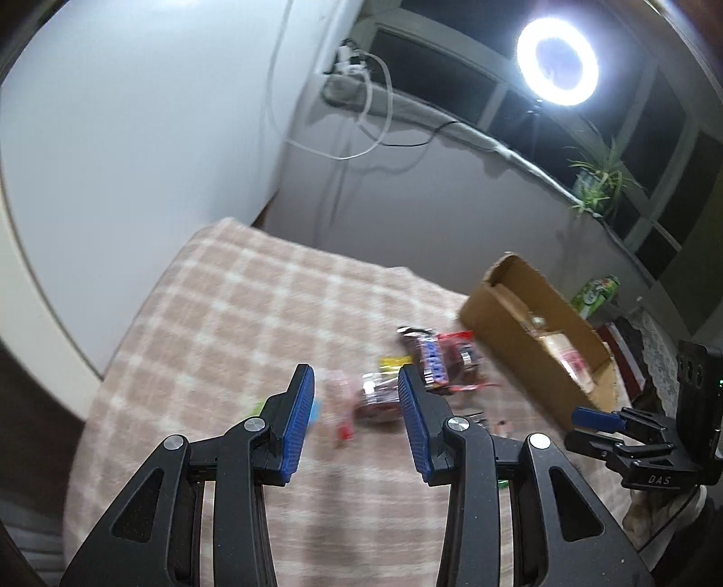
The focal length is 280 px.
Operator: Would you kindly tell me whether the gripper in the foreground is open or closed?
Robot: It is open.
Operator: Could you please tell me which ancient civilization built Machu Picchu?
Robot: The Inca civilization
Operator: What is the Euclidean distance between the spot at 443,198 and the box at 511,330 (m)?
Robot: Approximately 0.493 m.
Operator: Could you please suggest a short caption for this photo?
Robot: A black and blue gripper reaches over a checked cloth with small packaged items and an open cardboard box.
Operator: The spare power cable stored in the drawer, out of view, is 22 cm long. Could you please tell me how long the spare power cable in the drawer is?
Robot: The spare power cable in the drawer is 22 cm long.
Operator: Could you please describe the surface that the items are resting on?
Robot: The items are resting on a surface covered with a beige and white checked cloth.
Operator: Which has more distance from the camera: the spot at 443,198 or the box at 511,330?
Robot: The spot at 443,198.
